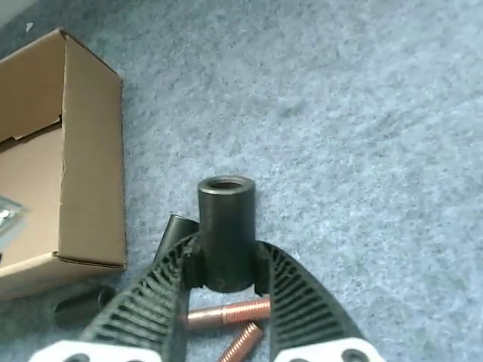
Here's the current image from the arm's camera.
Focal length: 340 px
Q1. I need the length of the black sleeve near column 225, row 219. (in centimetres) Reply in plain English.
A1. In the real world, the longest dimension of the black sleeve near column 225, row 219 is about 3.9 centimetres.

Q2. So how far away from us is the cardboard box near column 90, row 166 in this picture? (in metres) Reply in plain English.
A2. In this image, the depth of the cardboard box near column 90, row 166 is roughly 0.207 metres.

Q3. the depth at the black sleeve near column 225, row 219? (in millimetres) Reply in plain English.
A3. Along the camera's viewing axis, the black sleeve near column 225, row 219 is 107 millimetres out.

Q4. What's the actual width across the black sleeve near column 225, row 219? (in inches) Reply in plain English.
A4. Side to side, the width of the black sleeve near column 225, row 219 is about 0.7 inches.

